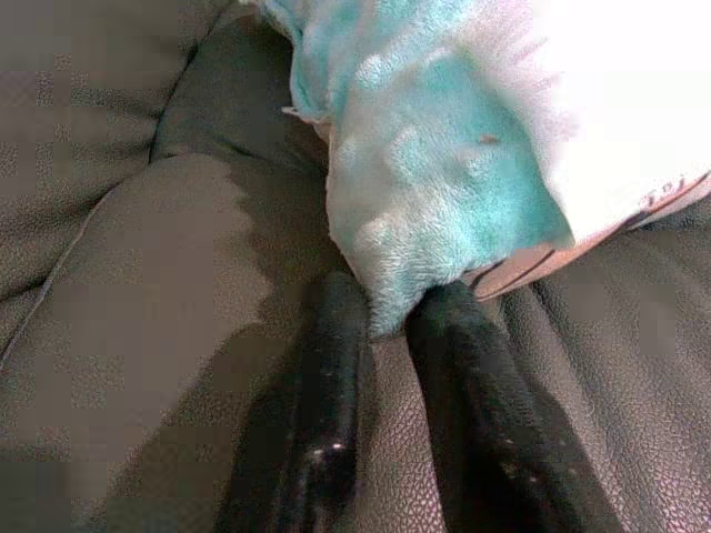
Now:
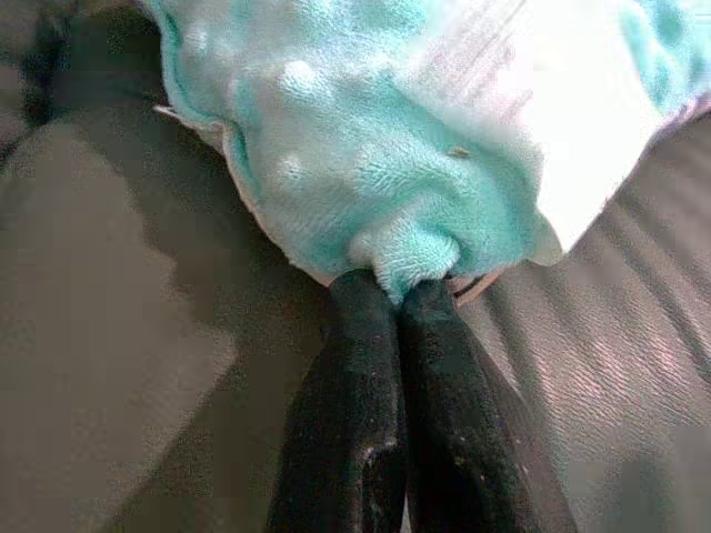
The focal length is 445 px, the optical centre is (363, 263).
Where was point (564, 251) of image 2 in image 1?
moved
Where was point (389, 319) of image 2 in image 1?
on the gripper
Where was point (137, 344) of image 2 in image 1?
[134, 449]
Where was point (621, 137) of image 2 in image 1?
out of view
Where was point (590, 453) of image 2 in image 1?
out of view
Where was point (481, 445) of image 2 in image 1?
on the gripper
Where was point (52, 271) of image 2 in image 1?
[89, 345]
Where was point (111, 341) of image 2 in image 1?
[113, 439]
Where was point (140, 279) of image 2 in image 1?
[157, 373]
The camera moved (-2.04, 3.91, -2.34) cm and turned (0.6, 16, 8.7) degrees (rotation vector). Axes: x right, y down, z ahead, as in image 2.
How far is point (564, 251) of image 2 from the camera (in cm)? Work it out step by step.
Same point in image 1: it moved, so can't triangulate
Depth ≈ 9.1 cm
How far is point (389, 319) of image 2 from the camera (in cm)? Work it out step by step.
Same point in image 1: it moves with the camera, so can't triangulate
Depth ≈ 7.9 cm
